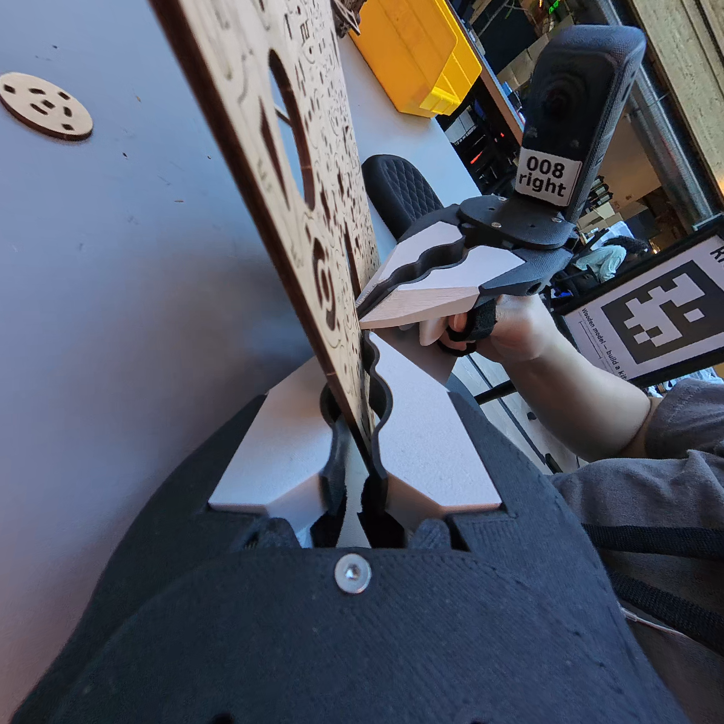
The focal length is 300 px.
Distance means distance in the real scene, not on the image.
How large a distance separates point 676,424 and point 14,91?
44.9 cm

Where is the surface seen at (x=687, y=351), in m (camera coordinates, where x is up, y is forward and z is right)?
(0.018, 0.521, 0.559)

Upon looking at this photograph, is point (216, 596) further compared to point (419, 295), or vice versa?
point (419, 295)

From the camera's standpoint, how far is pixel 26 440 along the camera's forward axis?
0.084 meters

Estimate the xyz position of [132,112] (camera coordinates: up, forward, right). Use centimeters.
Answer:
(12.0, 14.6, -11.0)

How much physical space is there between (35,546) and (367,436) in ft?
0.305

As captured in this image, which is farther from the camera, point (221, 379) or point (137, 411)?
point (221, 379)

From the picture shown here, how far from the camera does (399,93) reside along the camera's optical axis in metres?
0.434

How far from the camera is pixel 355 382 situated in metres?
0.098

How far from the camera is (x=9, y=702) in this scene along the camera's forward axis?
0.222 ft

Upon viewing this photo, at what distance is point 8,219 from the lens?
0.099 meters

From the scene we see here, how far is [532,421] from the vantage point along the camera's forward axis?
242.4cm

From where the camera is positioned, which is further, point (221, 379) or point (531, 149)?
point (531, 149)

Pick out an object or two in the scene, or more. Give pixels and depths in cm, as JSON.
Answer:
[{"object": "yellow bin", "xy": [419, 59], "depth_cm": 40.0}, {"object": "grey desk", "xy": [98, 255], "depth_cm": 11.3}, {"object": "round wooden disc", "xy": [46, 106], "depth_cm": 12.0}, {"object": "laser-cut wooden sheet", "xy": [313, 187], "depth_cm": 8.0}]

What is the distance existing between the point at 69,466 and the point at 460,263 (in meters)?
0.183

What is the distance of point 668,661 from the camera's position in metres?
0.153

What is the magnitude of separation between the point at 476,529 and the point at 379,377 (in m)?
0.053

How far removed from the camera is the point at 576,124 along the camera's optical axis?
16.1 centimetres
